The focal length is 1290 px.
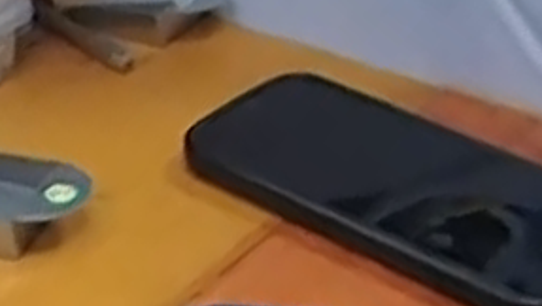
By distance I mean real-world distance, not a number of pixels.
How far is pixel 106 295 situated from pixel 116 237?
0.035 meters

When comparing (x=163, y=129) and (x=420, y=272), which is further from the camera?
(x=163, y=129)

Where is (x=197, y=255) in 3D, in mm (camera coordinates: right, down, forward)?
(-26, 36, 450)

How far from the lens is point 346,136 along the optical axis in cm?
54.1

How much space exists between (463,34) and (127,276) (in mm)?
178

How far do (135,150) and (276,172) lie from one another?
0.081 m

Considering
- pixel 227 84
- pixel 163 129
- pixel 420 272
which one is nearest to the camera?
pixel 420 272

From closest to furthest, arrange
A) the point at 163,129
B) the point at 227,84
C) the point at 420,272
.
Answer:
the point at 420,272, the point at 163,129, the point at 227,84

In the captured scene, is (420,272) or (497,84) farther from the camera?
(497,84)

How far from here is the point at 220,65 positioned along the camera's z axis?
0.582 metres

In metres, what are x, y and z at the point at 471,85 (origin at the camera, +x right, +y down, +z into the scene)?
(0.083, -0.028, 0.544)

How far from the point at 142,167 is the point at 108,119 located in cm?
3.7

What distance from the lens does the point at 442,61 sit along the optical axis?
0.546m

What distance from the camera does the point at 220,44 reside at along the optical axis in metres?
0.592

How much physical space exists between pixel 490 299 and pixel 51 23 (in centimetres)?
26.5

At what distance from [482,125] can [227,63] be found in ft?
0.398

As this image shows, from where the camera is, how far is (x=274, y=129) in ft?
1.840

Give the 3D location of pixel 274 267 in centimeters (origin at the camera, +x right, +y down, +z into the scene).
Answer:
(0.1, 4.0, 45.1)

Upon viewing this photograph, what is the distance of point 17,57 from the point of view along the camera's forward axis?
573 mm

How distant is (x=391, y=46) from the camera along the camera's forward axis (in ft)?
1.849

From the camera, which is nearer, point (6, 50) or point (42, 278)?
point (42, 278)

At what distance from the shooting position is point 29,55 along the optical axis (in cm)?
57.6

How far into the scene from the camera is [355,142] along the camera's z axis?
1.772 ft
